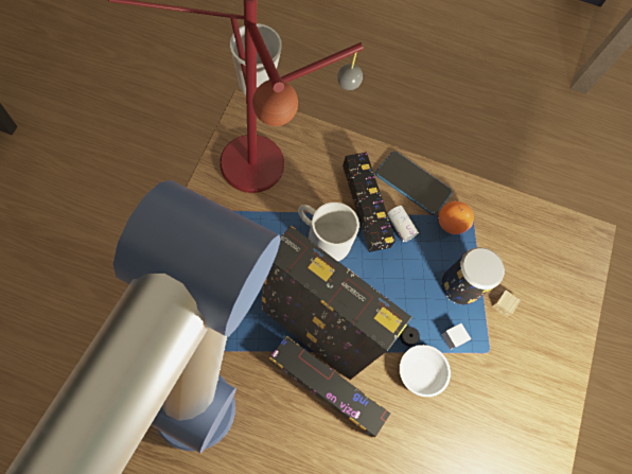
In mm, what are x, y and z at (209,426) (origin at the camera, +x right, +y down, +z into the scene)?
(-142, 253, 710)

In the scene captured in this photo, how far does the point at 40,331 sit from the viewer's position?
1548 mm

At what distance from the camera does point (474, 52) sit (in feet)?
6.89

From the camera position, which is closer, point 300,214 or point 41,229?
point 300,214

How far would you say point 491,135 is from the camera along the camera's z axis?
196.8 cm

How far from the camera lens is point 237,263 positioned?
430mm

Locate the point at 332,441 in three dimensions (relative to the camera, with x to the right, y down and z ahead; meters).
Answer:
(0.027, 0.342, 0.899)

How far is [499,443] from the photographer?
927 mm

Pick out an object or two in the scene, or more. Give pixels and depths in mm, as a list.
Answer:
- block (506, 303): 999 mm
- bowl (424, 370): 955 mm
- box (368, 202): 1028 mm
- can (472, 276): 917 mm

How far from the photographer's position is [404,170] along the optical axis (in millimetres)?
1099

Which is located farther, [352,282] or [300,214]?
[300,214]

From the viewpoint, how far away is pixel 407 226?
1.02m

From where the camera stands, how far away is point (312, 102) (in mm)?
1945

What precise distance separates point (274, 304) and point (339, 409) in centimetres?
20.3

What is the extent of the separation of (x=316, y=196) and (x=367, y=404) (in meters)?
0.40

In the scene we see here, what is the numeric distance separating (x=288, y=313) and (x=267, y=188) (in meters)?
0.30

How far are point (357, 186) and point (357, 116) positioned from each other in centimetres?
96.4
